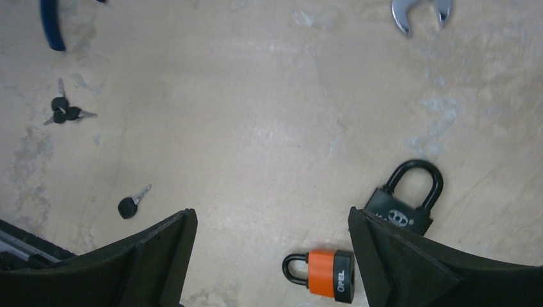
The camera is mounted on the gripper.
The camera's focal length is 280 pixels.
Query: Suppose a depth sensor read the orange padlock at x=328, y=283 as exactly as far away as the key at x=76, y=113, and the reading for the key at x=76, y=113 was accurate. Was the reading for the orange padlock at x=328, y=283 too low or too high?
Result: Too high
Query: To guide a person at the camera from the orange padlock at x=328, y=283 to the black padlock at x=410, y=217, do I say go left or right?
Result: Right
Query: Which way, leftward or rightward in the camera's view, must the orange padlock at x=328, y=283 be slid to knock into the key at x=76, y=113?
Result: Leftward
Query: If I stand where the camera is, which way do I move my hand to go from the key at x=76, y=113 to the black padlock at x=410, y=217, right or left?
Result: Right
Query: If y counts upward from the bottom of the image, does min(y of the black padlock at x=410, y=217, y of the orange padlock at x=328, y=283) equal the y of the black padlock at x=410, y=217?
Result: No
Query: If pixel rows were numbered from the bottom of the photo upward, which of the black padlock at x=410, y=217 or the key at x=76, y=113 would sit on a higher-numbered row?
Result: The key
